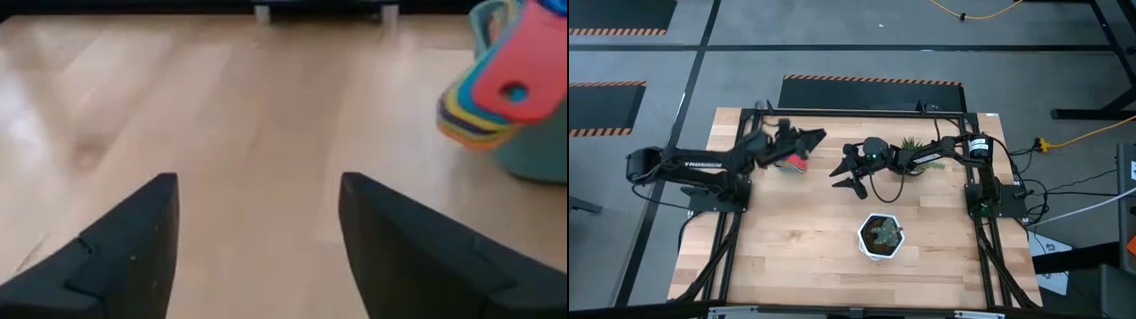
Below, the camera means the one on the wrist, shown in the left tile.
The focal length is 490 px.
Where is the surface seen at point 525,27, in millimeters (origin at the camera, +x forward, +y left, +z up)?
(217, -103, 57)

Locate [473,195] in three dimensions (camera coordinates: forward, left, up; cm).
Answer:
(26.1, -9.5, -1.7)

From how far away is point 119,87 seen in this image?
1.190ft

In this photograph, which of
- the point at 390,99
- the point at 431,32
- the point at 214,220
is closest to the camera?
the point at 214,220

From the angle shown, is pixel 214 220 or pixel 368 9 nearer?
pixel 214 220

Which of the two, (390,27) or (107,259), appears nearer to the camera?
(107,259)

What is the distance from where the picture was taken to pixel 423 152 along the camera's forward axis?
0.287 m

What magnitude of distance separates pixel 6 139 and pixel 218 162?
0.159 m

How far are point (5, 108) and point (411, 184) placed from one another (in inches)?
11.81

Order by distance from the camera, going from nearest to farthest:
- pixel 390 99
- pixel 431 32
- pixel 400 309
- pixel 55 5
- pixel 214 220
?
pixel 400 309 < pixel 214 220 < pixel 390 99 < pixel 431 32 < pixel 55 5

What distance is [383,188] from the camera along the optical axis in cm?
9.9

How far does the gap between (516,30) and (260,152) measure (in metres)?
0.148

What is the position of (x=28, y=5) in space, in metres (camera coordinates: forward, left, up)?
(0.483, 0.277, 0.167)

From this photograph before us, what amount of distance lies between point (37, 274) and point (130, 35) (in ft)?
1.333

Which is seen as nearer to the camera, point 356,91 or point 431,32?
point 356,91

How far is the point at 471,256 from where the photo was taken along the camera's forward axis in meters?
0.072

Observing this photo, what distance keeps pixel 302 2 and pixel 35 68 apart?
0.782ft

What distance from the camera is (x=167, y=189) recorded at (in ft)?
0.303

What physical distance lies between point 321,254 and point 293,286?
22 millimetres

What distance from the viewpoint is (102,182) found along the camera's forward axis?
0.932ft

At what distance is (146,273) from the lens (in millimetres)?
72

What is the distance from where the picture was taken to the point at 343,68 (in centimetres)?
35.9

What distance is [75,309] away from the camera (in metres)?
0.048
